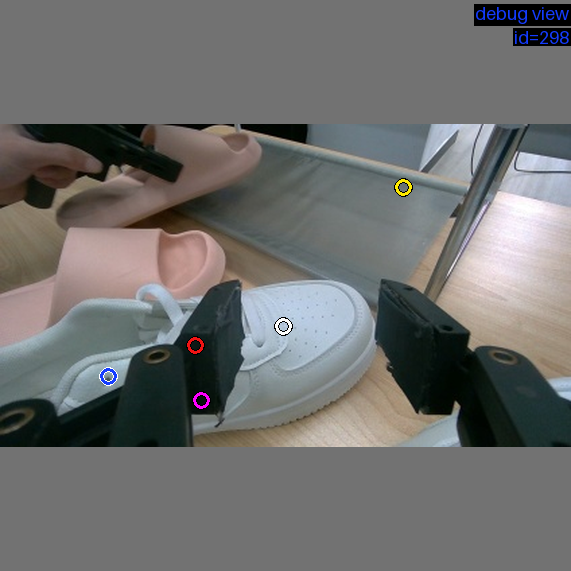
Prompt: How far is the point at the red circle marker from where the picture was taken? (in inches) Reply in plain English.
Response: Maybe 2.9 inches.

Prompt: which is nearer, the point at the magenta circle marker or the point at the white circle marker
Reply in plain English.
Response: The point at the magenta circle marker sits closer.

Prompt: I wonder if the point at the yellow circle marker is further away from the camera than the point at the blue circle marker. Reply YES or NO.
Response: YES

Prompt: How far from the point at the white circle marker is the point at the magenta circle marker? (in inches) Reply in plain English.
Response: Roughly 4.5 inches.

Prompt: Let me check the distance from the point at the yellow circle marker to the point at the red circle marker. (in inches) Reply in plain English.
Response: It's about 16.9 inches.

